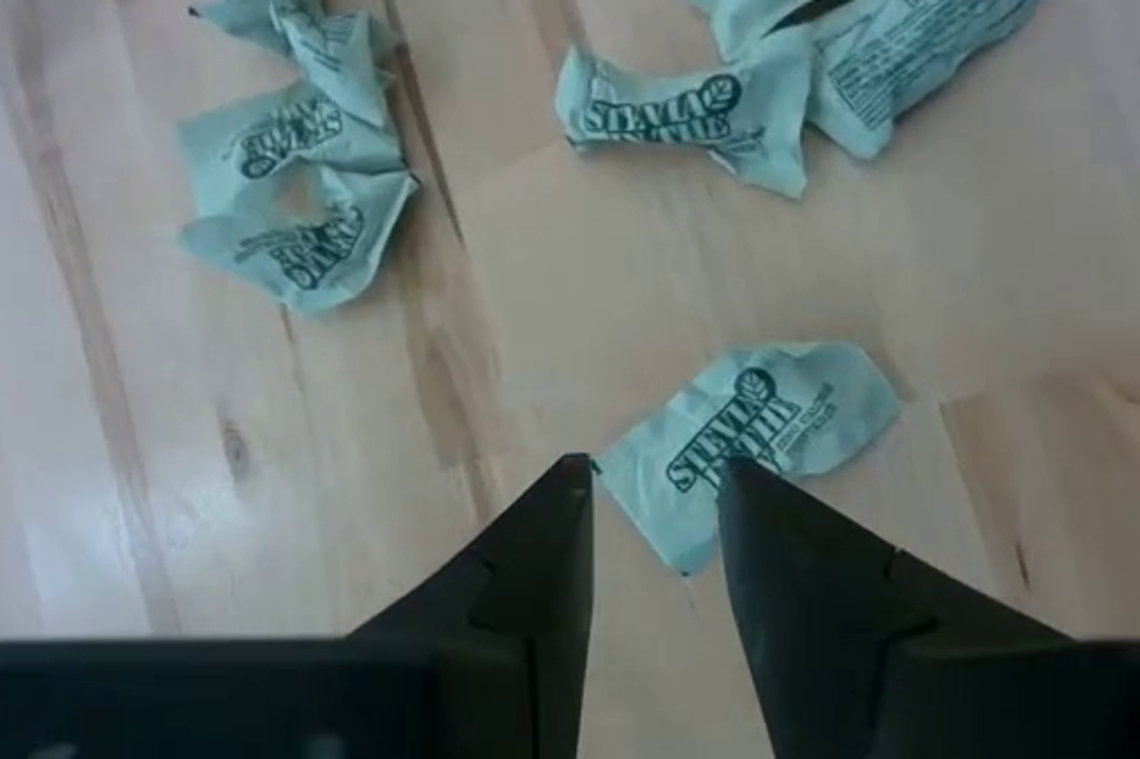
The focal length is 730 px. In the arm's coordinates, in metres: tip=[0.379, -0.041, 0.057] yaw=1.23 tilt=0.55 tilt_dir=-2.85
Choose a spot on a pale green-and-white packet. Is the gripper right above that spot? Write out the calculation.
Pale green-and-white packet: at (789, 402)
Where the gripper would land: (717, 468)
Error right in the image ≈ 0.016 m
Error up in the image ≈ 0.013 m
Image right, in the arm's axes = (cos(yaw), sin(yaw)) = (cos(1.23), sin(1.23)) = (0.334, 0.942)
Image up, in the arm's axes = (-sin(yaw), cos(yaw)) = (-0.942, 0.334)
Move = error right × image right + error up × image up = 0.016 × (0.334, 0.942) + 0.013 × (-0.942, 0.334) = (-0.007, 0.019) m
Goal = tip + move = (0.379, -0.041) + (-0.007, 0.019) = (0.372, -0.022) m
Distance to move = √((-0.007)² + 0.019²) = 0.02025 m
Lined up (within 0.02 m)? 0.02025 ≥ 0.02, so no
